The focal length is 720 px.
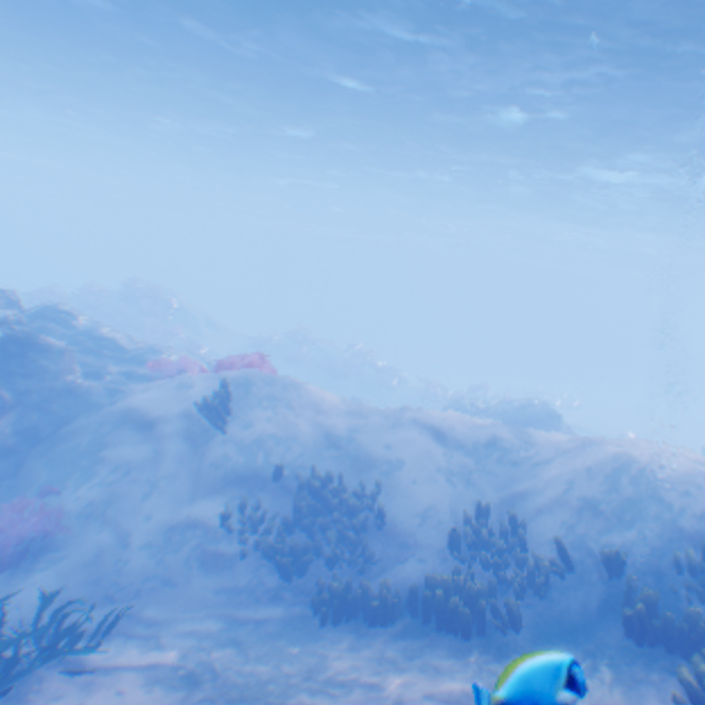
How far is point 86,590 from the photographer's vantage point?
41.9 feet

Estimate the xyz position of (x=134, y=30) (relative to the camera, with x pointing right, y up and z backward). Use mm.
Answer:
(-6916, 10632, -24426)

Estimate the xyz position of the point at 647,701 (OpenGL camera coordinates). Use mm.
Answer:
(3460, -4023, -8325)

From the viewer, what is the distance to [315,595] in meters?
11.8

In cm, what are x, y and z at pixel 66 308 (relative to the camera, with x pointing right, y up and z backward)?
(-696, 125, -1992)

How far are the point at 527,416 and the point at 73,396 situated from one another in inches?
552

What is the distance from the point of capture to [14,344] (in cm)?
1604

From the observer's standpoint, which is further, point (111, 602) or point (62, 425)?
point (62, 425)

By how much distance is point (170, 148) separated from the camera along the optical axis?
1870 inches

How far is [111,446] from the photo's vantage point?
15236mm

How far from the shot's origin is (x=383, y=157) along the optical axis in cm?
3779

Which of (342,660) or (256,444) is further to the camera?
(256,444)

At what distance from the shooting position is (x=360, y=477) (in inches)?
555

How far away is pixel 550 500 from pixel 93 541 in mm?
7716

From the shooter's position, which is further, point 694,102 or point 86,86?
point 86,86

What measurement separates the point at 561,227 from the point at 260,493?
43.5 metres

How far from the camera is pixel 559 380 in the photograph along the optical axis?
227 feet

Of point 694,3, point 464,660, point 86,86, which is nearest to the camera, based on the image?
point 464,660

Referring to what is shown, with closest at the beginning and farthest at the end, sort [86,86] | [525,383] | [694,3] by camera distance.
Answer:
[694,3], [86,86], [525,383]

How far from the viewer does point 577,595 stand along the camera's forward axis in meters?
10.6

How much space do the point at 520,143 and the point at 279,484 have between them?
816 inches

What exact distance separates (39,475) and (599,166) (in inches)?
992

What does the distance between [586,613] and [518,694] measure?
6658 mm
